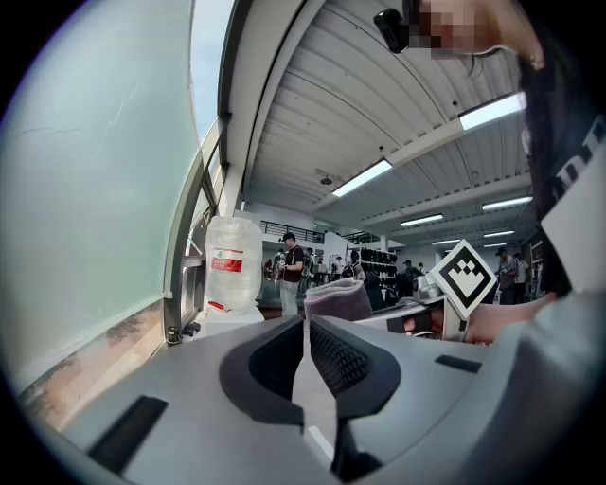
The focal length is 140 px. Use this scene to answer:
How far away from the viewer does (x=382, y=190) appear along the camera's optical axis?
9.533 ft

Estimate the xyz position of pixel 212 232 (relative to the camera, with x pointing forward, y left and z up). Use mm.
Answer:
(634, 454, 56)

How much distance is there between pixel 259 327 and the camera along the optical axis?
83 mm

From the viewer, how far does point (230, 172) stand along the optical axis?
2062mm

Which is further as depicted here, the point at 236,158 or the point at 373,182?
the point at 373,182

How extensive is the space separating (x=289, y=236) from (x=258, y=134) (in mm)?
1599

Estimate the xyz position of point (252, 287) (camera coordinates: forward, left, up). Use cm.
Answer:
(70.0, 27.1, -22.6)

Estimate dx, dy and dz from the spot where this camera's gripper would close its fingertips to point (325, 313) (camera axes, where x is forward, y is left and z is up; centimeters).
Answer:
(5.1, -1.7, -3.0)

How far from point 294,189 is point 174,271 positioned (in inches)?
117.00

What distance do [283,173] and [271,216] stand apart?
5.677 feet

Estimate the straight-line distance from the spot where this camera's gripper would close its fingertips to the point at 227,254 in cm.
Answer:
64.5

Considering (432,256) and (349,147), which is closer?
(349,147)

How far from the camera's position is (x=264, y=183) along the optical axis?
10.131ft

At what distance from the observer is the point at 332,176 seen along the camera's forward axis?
269.0cm

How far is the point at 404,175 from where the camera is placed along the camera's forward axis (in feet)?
7.46

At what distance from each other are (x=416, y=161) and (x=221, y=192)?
325.0 cm

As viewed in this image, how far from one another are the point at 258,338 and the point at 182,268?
1248 millimetres

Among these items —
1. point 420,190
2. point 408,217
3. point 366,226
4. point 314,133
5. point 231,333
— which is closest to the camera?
point 231,333

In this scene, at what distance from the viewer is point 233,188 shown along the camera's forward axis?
6.741ft

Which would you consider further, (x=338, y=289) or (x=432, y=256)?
(x=432, y=256)

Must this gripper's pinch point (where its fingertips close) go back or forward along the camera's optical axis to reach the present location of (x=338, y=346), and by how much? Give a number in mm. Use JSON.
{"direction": "back", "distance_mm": 38}

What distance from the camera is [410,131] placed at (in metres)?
1.36

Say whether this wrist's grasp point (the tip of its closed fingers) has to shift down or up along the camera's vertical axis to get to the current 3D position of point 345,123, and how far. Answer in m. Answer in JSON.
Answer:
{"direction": "up", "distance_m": 1.642}

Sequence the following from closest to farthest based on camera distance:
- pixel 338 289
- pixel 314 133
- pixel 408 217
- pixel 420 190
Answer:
1. pixel 338 289
2. pixel 314 133
3. pixel 420 190
4. pixel 408 217

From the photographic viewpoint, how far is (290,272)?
224.2 cm

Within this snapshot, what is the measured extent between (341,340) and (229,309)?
0.76 m

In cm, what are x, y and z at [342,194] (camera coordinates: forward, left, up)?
(265.2, -73.2, 96.0)
